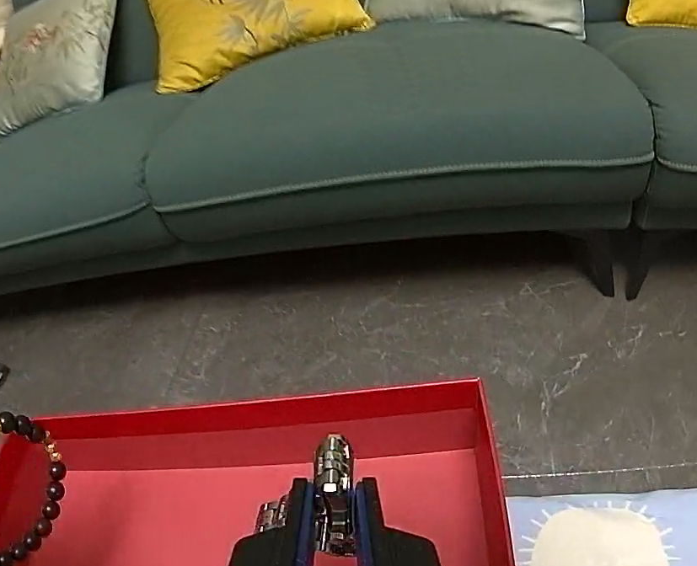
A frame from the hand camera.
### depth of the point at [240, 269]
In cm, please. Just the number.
107

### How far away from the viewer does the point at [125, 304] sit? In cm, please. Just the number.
107

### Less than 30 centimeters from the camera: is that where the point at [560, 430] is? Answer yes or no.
no

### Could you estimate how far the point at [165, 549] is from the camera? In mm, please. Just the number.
211

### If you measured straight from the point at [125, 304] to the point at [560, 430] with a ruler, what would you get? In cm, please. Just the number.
90

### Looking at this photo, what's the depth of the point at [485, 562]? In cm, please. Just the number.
18

